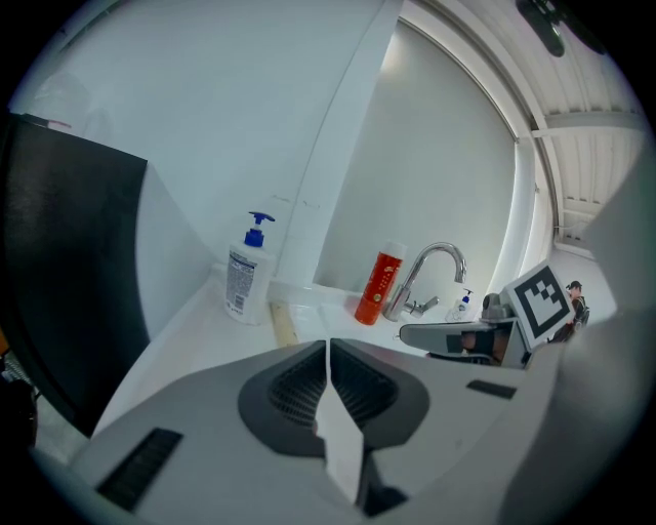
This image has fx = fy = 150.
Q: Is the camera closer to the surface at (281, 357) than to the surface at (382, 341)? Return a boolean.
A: True
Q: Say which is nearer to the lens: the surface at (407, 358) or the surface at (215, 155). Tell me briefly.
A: Should be the surface at (407, 358).
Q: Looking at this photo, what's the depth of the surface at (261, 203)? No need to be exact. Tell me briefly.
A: Roughly 13 inches from the viewpoint.
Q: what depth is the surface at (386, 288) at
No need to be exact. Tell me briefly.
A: I'd estimate 14 inches.
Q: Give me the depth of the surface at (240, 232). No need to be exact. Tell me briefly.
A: About 13 inches from the camera.
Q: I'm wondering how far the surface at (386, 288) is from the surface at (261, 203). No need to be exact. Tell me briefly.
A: About 14 inches.
